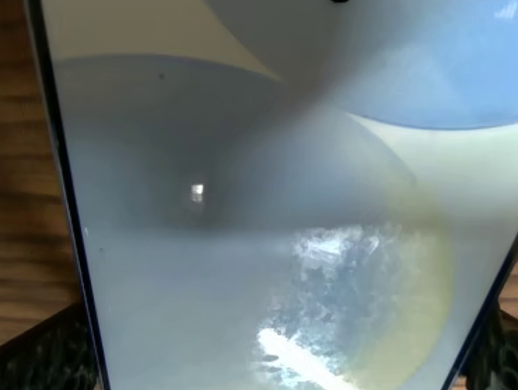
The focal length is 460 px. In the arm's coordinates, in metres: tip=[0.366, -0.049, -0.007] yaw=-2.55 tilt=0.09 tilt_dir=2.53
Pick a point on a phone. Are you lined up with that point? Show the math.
Phone: at (322, 90)
Going straight down, the gripper lands at: (286, 327)
Error right in the picture ≈ 0.004 m
Error up in the picture ≈ 0.055 m
Picture right, in the arm's axes = (cos(yaw), sin(yaw)) = (cos(-2.55), sin(-2.55)) = (-0.830, -0.558)
Picture up, in the arm's axes = (-sin(yaw), cos(yaw)) = (0.558, -0.830)
Move = error right × picture right + error up × picture up = 0.004 × (-0.830, -0.558) + 0.055 × (0.558, -0.830) = (0.027, -0.048) m
Goal = tip + move = (0.366, -0.049) + (0.027, -0.048) = (0.393, -0.097) m
Distance to move = √(0.027² + (-0.048)²) = 0.055 m
Lined up (within 0.02 m)? 0.055 ≥ 0.02, so no
